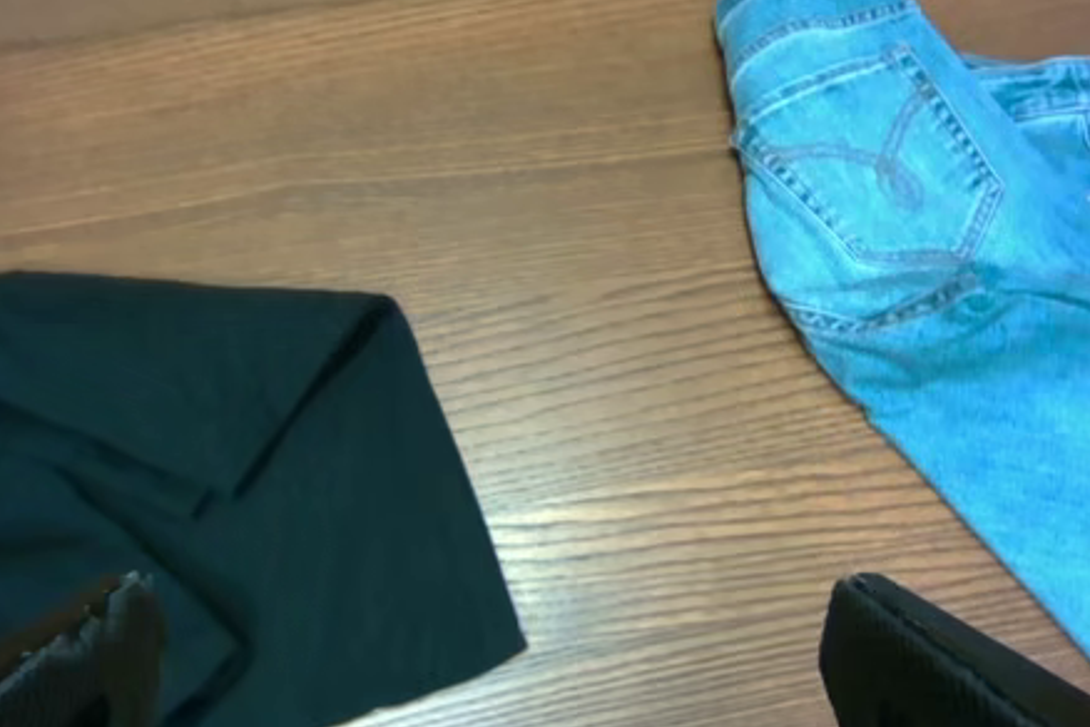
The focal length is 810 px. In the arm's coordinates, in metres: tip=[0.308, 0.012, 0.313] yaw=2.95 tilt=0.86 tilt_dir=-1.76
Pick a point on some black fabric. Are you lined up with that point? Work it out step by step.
Black fabric: pixel (175, 431)
Spot straight below the gripper: (492, 675)
Gap right in the image ≈ -0.173 m
Gap up in the image ≈ 0.118 m
Image right, in the arm's axes = (cos(yaw), sin(yaw)) = (cos(2.95), sin(2.95)) = (-0.982, 0.190)
Image up, in the arm's axes = (-sin(yaw), cos(yaw)) = (-0.190, -0.982)
Move = gap right × image right + gap up × image up = -0.173 × (-0.982, 0.190) + 0.118 × (-0.190, -0.982) = (0.147, -0.149) m
New position = tip + move = (0.308, 0.012) + (0.147, -0.149) = (0.455, -0.137) m
Distance to move = √(0.147² + (-0.149)²) = 0.209 m
Lined up (within 0.02 m)? 0.209 ≥ 0.02, so no
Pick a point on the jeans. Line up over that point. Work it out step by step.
Jeans: pixel (1076, 394)
Spot straight below the gripper: (492, 675)
Gap right in the image ≈ 0.301 m
Gap up in the image ≈ 0.135 m
Image right, in the arm's axes = (cos(yaw), sin(yaw)) = (cos(2.95), sin(2.95)) = (-0.982, 0.190)
Image up, in the arm's axes = (-sin(yaw), cos(yaw)) = (-0.190, -0.982)
Move = gap right × image right + gap up × image up = 0.301 × (-0.982, 0.190) + 0.135 × (-0.190, -0.982) = (-0.321, -0.075) m
New position = tip + move = (0.308, 0.012) + (-0.321, -0.075) = (-0.013, -0.063) m
Distance to move = √((-0.321)² + (-0.075)²) = 0.330 m
Lined up before moving (within 0.02 m)? 0.330 ≥ 0.02, so no
